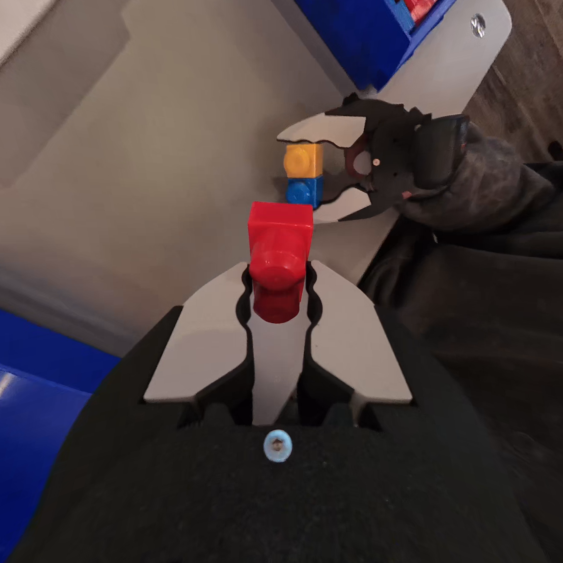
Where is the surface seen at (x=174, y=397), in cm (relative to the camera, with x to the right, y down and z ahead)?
(-2.8, 3.0, 6.2)

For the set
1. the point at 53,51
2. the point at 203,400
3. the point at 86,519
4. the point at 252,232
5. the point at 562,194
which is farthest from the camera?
the point at 562,194

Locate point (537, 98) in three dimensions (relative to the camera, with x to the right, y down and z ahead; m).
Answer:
(1.616, -1.156, 1.491)

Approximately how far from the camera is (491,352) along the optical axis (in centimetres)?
31.3

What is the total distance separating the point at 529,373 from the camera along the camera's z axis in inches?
10.96

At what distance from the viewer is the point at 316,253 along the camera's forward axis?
0.362 m

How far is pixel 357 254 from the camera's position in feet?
1.261

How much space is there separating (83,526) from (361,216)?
0.287 m

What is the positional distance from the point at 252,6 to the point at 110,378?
0.447m

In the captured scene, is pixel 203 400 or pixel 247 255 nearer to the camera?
pixel 203 400

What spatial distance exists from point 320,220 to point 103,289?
0.272 metres

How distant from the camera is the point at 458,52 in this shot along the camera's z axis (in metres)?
0.407

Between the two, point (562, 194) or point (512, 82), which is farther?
point (512, 82)

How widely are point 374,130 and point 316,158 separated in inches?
2.41

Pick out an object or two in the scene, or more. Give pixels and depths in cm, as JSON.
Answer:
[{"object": "metal screw", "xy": [477, 24], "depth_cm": 41.3}]

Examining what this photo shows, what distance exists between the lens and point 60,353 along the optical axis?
0.769 ft

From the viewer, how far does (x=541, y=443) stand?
24.7 centimetres

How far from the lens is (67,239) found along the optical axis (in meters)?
0.267
